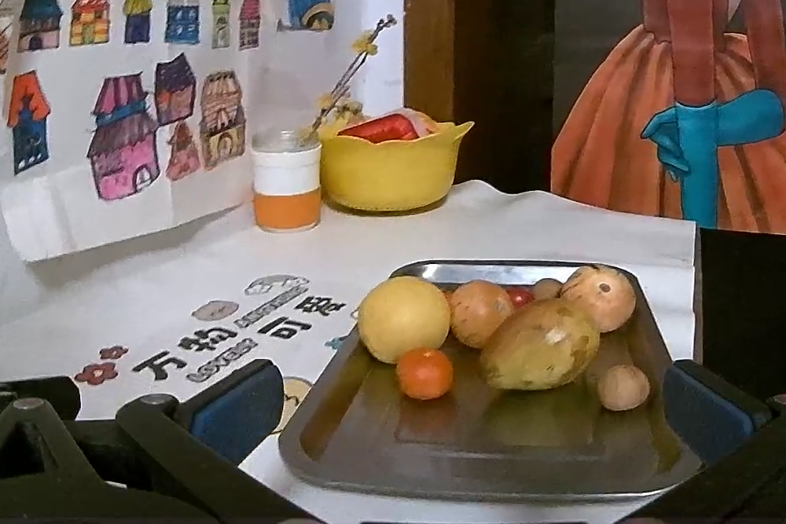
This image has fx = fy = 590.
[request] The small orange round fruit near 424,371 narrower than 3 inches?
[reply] yes
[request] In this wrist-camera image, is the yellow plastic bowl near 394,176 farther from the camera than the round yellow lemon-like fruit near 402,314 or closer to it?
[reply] farther
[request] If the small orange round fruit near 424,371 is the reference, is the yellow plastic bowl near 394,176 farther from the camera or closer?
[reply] farther
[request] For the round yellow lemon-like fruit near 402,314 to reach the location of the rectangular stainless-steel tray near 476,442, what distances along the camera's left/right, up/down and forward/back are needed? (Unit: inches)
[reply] 1.7 inches right, then 2.3 inches down, then 2.5 inches back
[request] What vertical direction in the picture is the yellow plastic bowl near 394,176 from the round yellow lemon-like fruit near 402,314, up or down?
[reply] up
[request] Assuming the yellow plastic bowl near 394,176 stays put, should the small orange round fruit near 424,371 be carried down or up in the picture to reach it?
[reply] up
